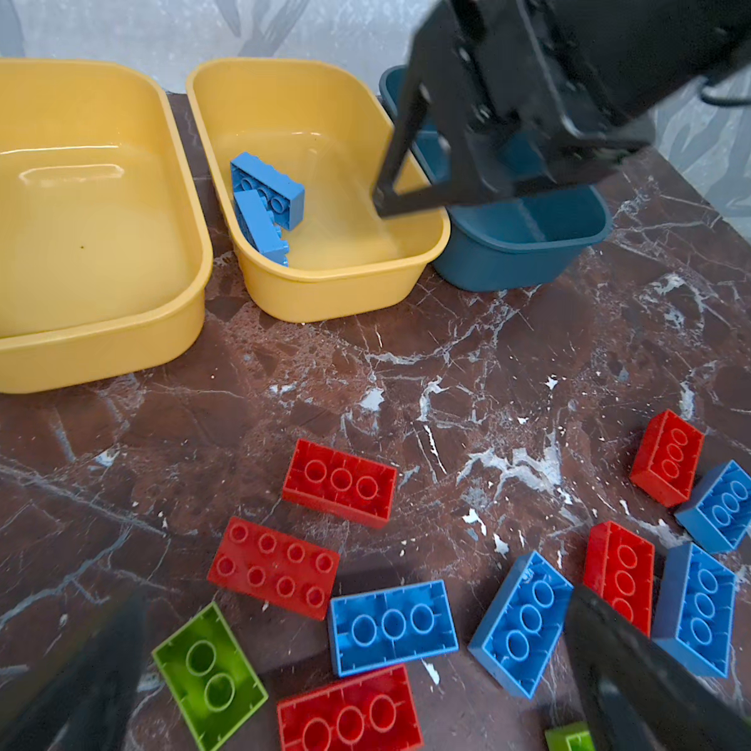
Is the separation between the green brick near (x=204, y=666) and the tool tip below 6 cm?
No.
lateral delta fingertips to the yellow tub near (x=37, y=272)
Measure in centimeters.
Left: 21.9 cm.
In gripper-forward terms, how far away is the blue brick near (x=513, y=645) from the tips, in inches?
3.3 in.
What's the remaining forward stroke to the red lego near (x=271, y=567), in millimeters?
97 mm.
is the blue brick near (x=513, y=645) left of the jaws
No.
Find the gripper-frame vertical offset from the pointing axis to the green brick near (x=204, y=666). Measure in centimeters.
Down: 11.6 cm.
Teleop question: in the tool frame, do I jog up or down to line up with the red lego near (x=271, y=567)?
Down.
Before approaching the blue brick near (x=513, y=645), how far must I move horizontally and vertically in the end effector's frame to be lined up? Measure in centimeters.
Right: 9.0 cm / down: 14.4 cm.
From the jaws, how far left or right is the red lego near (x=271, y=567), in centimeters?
Left: 4.3 cm.
